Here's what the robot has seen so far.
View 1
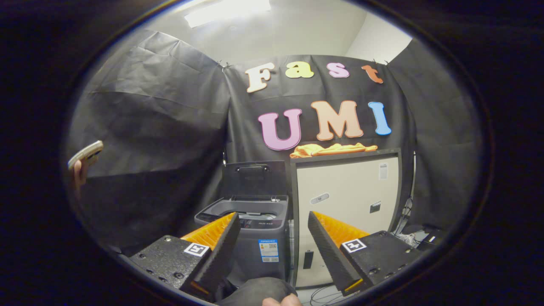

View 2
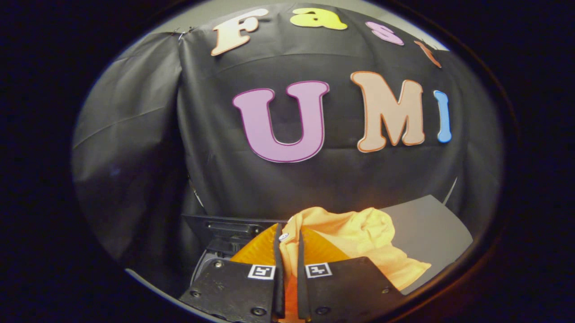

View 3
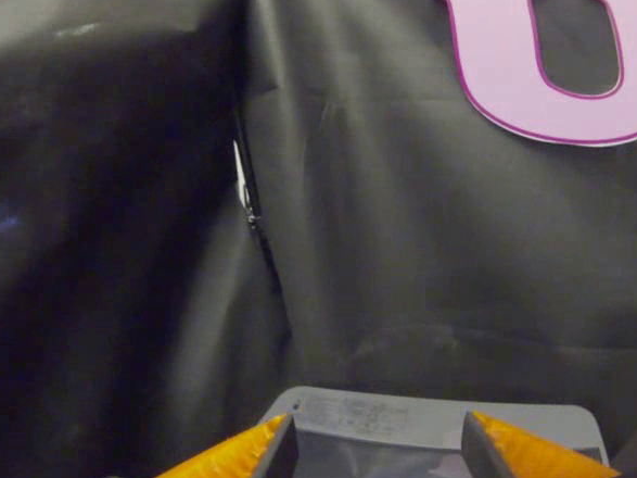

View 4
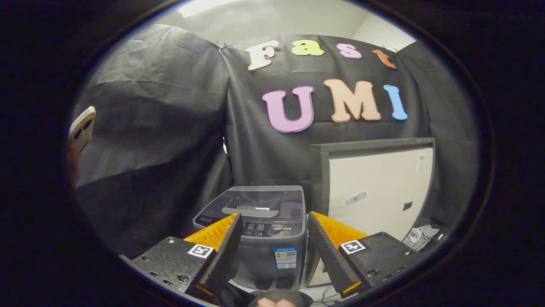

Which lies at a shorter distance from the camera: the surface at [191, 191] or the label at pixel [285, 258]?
the label at pixel [285, 258]
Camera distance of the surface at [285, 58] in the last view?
31.0 cm
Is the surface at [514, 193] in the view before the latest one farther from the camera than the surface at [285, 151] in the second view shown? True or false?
false
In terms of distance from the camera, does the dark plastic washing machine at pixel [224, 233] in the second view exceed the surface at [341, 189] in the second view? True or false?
false
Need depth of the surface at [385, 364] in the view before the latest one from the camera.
33.9 cm
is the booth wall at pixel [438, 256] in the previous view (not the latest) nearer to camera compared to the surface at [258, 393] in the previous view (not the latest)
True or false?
true
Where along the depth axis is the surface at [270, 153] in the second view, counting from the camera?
50.3 cm
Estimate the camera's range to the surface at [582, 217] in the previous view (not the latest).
23.0 cm
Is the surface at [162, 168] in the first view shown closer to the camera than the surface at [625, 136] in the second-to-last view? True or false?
false
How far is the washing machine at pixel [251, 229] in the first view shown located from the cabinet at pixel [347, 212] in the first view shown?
30.5 cm
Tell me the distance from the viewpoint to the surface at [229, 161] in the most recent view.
40.2 cm
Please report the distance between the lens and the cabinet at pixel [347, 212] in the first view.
34.2 cm
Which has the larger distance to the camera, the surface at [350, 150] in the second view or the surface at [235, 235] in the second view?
the surface at [350, 150] in the second view
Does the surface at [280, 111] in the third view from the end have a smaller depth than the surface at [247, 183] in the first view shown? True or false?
true
